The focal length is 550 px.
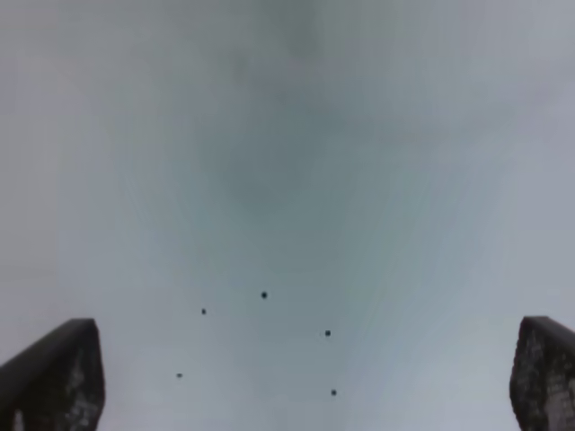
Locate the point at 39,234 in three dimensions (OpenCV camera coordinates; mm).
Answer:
(-110, 8, 242)

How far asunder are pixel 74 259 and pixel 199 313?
0.060m

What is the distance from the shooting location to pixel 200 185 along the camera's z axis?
0.237 m

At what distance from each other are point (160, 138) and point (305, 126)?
0.063 m

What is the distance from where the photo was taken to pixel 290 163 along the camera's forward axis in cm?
23.5

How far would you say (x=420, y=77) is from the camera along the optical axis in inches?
9.00

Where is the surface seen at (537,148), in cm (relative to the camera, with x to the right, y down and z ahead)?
(10.3, -2.8, 23.0)

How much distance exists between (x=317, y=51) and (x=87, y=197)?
11.7 centimetres

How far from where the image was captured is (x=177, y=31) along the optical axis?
0.230 metres

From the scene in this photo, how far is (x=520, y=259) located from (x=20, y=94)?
0.737ft

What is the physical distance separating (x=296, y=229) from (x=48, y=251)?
0.358 ft

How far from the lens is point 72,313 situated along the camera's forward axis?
9.72 inches

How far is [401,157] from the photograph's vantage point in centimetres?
23.3

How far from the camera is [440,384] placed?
9.63 inches

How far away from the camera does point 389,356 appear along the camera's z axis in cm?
24.4

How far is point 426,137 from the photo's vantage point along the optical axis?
0.231 m

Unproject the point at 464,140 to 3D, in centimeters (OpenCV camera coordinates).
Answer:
(7.3, -3.2, 23.1)

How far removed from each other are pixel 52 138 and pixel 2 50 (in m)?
0.042
